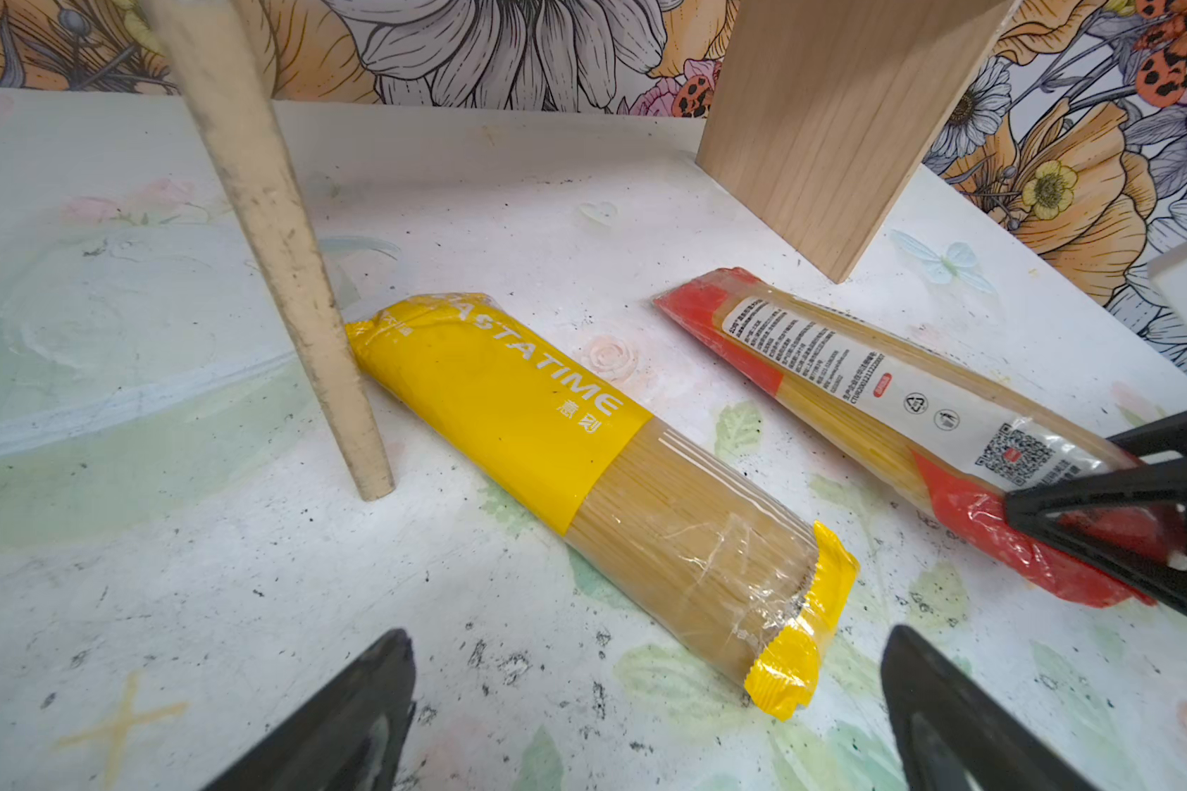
The yellow-ended pack is approximately 0.071m in width.
The distance from the camera to the yellow-ended pack comes out to 0.203m.
The estimated length of the yellow-ended pack is 0.256m.
